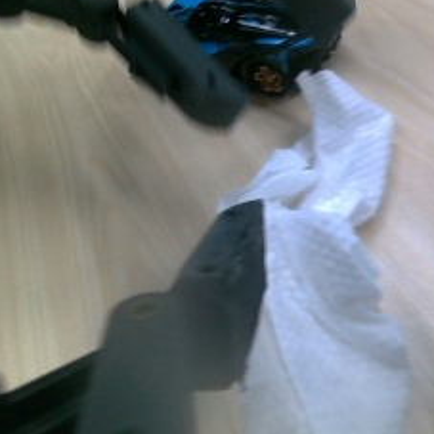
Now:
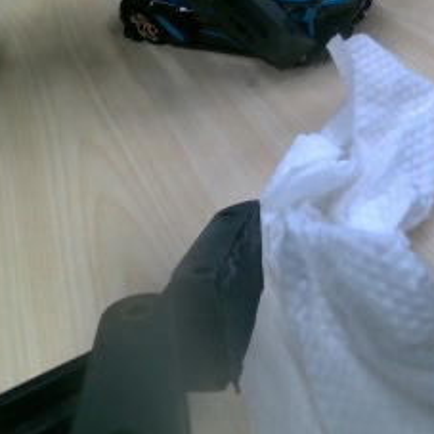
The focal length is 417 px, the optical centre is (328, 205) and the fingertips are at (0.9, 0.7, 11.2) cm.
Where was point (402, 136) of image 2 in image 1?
[354, 151]
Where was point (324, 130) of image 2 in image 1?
[295, 146]
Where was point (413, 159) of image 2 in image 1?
[363, 169]
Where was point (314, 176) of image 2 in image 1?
[284, 180]
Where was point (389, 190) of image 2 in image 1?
[341, 193]
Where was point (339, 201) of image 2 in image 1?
[303, 202]
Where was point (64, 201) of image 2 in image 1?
[76, 213]
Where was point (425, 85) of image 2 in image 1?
[378, 111]
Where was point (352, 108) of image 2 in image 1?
[316, 129]
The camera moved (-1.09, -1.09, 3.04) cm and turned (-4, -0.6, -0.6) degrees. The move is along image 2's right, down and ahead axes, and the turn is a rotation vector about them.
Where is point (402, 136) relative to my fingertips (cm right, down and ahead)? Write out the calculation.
Match in image 1: (354, 151)
Lens distortion: small
With the camera's turn undone = (354, 151) rotated by (4, 0.6, 0.6) degrees = (359, 121)
Disparity in x = 359 - 402 = -43 px
Pixels from centre = 359 - 328 = 31 px
Depth = (focal length · move right - pixels from centre · move ahead) / disparity = (417 · (-1.09) - 31 · 3.04) / (-43) = (-454.53 - 94.24) / (-43) = -548.77 / (-43) = 12.8 cm
Right of the camera = (x - centre x) · depth / focal length = (402 - 328) · 12.8 / 417 = 2.3 cm
Down from the camera = (y - centre y) · depth / focal length = (136 - 205) · 12.8 / 417 = -2.1 cm
From the fingertips = (right, down, depth) - fingertips = (2.3, -2.1, 12.8) - (0.9, 0.7, 11.2) = (1.4, -2.8, 1.6) cm
Between the fingers? no
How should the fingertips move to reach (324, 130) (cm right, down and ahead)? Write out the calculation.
Match in image 1: (295, 146)
Lens distortion: small
With the camera's turn undone = (295, 146) rotated by (4, 0.6, 0.6) degrees = (300, 116)
Disparity in x = 300 - 324 = -24 px
Pixels from centre = 300 - 328 = -28 px
Depth = (focal length · move right - pixels from centre · move ahead) / disparity = (417 · (-1.09) - (-28) · 3.04) / (-24) = (-454.53 - (-85.12)) / (-24) = -369.41 / (-24) = 15.4 cm
Right of the camera = (x - centre x) · depth / focal length = (324 - 328) · 15.4 / 417 = -0.1 cm
Down from the camera = (y - centre y) · depth / focal length = (130 - 205) · 15.4 / 417 = -2.8 cm
From the fingertips = (right, down, depth) - fingertips = (-0.1, -2.8, 15.4) - (0.9, 0.7, 11.2) = (-1.0, -3.5, 4.2) cm
Between the fingers? no
